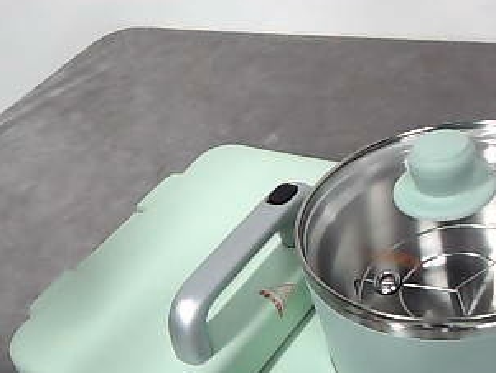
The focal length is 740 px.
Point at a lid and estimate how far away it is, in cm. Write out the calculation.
Position in the image: (458, 228)
Edge pixels: (441, 125), (478, 328)
Size in the image = √((478 − 441)² + (328 − 125)²) = 206 px
Actual size ≈ 10.2 cm
Depth = focal length × actual size ÷ size in the image = 740 × 10.2 ÷ 206 = 36.6 cm
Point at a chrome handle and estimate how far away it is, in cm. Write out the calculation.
Position in the image: (272, 217)
Edge pixels: (175, 349), (296, 184)
Size in the image = √((296 − 175)² + (349 − 184)²) = 205 px
Actual size ≈ 13.0 cm
Depth = focal length × actual size ÷ size in the image = 740 × 13.0 ÷ 205 = 46.9 cm
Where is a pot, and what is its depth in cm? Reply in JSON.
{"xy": [411, 217], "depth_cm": 40.1}
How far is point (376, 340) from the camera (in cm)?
36.3
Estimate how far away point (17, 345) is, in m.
0.506
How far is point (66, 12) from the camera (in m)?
1.170
